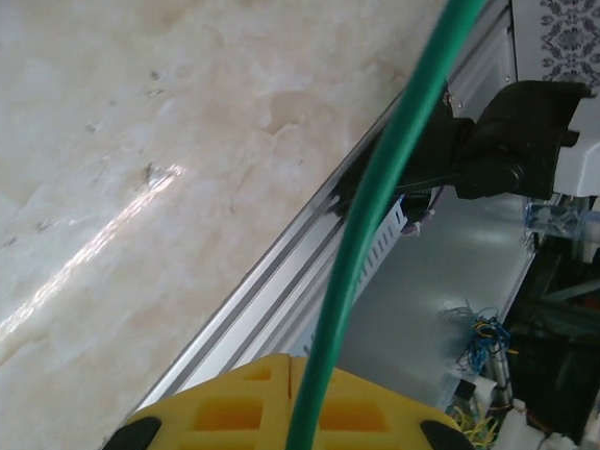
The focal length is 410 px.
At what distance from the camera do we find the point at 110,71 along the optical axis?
8.12 inches

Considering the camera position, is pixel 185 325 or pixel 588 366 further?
pixel 588 366

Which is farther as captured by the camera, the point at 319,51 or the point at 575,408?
the point at 575,408

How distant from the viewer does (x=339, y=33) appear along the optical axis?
1.066 ft

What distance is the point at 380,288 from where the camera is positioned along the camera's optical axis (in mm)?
448

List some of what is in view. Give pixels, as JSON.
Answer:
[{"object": "cable", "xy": [378, 203]}]

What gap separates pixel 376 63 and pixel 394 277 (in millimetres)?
229

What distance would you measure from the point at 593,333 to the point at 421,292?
125.25 inches

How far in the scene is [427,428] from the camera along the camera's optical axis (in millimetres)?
63

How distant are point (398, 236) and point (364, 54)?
0.638 ft

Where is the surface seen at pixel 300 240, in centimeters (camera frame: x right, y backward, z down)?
(0.0, -33.8, 1.2)

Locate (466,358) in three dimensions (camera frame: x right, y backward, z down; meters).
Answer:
(0.274, -0.679, 0.221)

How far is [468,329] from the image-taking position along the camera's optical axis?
2.223 feet

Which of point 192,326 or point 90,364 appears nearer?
point 90,364

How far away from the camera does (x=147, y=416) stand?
65mm

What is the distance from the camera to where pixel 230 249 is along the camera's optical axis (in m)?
0.285

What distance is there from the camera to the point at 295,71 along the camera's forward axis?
0.979ft

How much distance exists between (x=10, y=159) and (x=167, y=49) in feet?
0.328
